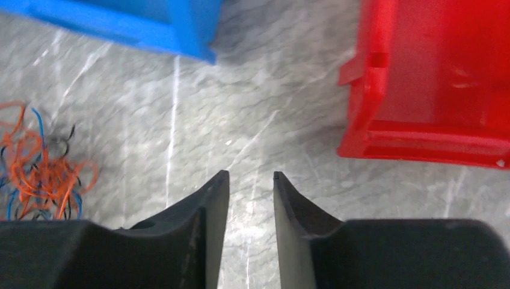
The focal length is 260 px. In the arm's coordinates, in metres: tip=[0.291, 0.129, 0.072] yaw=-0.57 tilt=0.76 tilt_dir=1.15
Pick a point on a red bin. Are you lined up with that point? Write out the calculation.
Red bin: pixel (426, 73)
Going straight down, the gripper lands at: (264, 156)
Offset right in the image ≈ 0.121 m
Offset up in the image ≈ 0.066 m
Image right, in the arm's axes = (cos(yaw), sin(yaw)) = (cos(-0.57), sin(-0.57)) = (0.842, -0.540)
Image up, in the arm's axes = (-sin(yaw), cos(yaw)) = (0.540, 0.842)
Move = offset right × image right + offset up × image up = 0.121 × (0.842, -0.540) + 0.066 × (0.540, 0.842) = (0.138, -0.010) m
New position = tip + move = (0.291, 0.129) + (0.138, -0.010) = (0.429, 0.119) m
Length of the move = √(0.138² + (-0.010)²) = 0.138 m
Lined up (within 0.02 m)? 0.138 ≥ 0.02, so no
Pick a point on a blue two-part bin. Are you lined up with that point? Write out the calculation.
Blue two-part bin: pixel (156, 25)
Going straight down, the gripper lands at: (264, 156)
Offset right in the image ≈ -0.056 m
Offset up in the image ≈ 0.086 m
Image right, in the arm's axes = (cos(yaw), sin(yaw)) = (cos(-0.57), sin(-0.57)) = (0.842, -0.540)
Image up, in the arm's axes = (-sin(yaw), cos(yaw)) = (0.540, 0.842)
Move = offset right × image right + offset up × image up = -0.056 × (0.842, -0.540) + 0.086 × (0.540, 0.842) = (-0.001, 0.103) m
New position = tip + move = (0.291, 0.129) + (-0.001, 0.103) = (0.290, 0.232) m
Length of the move = √((-0.001)² + 0.103²) = 0.103 m
Lined up (within 0.02 m)? 0.103 ≥ 0.02, so no
